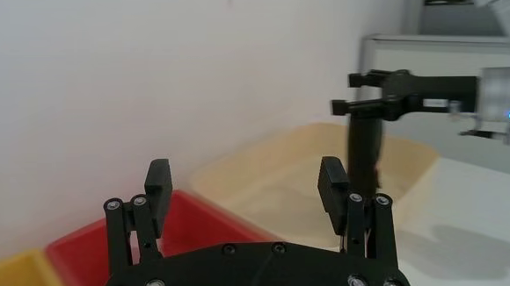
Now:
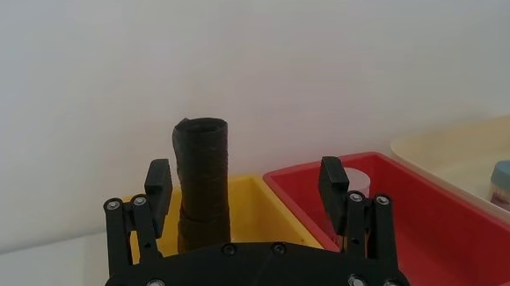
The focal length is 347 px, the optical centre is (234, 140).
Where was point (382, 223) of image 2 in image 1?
on the gripper
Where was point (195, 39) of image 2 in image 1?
out of view
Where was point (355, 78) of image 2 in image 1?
[144, 119]
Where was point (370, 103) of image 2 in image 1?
[166, 141]
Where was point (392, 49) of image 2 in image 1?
[178, 86]
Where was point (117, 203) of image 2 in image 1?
on the gripper
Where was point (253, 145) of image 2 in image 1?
[28, 211]
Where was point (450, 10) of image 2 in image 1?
[227, 46]
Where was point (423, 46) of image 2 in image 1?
[209, 80]
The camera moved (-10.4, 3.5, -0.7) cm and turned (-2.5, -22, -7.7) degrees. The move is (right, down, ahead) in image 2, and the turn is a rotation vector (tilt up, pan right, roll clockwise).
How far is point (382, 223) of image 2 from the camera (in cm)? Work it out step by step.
Same point in image 1: it moves with the camera, so can't triangulate
Estimated depth ≈ 14.4 cm
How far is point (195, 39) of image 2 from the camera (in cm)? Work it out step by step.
Same point in image 1: out of view, so can't triangulate
Estimated depth ≈ 39.2 cm
